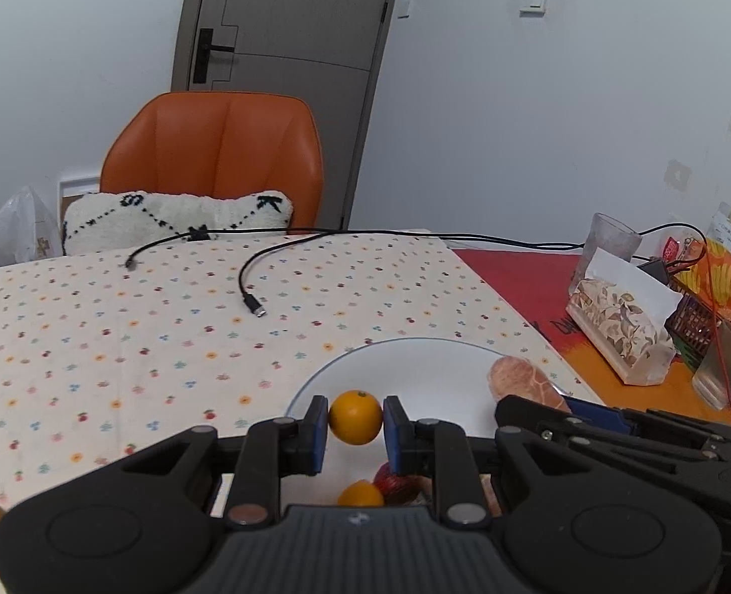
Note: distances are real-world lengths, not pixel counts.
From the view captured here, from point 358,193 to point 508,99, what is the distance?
94.8cm

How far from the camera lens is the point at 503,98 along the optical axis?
0.921 metres

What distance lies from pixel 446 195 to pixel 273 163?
2.246 feet

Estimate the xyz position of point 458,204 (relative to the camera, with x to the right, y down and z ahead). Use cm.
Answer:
(29.8, -29.9, 115.3)

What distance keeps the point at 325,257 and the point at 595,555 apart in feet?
1.285

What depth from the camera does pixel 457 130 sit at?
1113 millimetres

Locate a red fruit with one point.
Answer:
(397, 483)

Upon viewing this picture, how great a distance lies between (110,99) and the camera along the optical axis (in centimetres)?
105.2

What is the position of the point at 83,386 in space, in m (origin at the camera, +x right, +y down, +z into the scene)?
(-0.190, 0.058, 0.195)

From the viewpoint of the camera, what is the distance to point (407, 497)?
6.68 inches

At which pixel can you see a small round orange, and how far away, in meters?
(355, 416), 0.146 meters

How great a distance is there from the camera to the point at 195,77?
116.8 centimetres

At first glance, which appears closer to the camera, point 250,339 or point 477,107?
point 250,339

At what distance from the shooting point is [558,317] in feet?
1.354

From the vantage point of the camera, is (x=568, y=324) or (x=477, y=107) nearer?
(x=568, y=324)

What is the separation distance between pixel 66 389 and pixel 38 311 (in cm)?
11.4

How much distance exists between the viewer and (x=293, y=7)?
116.0 cm

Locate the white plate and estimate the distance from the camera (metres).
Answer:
(412, 365), 0.240 metres

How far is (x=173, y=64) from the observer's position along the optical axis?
1.093 meters

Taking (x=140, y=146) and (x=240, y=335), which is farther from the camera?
(x=140, y=146)
